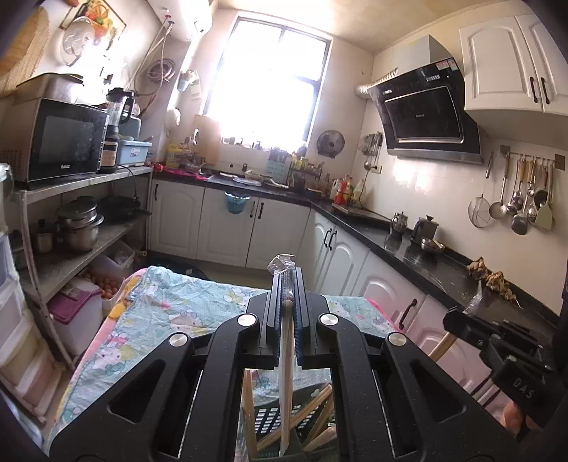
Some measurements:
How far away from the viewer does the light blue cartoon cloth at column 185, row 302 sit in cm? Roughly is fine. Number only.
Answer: 49
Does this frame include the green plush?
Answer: No.
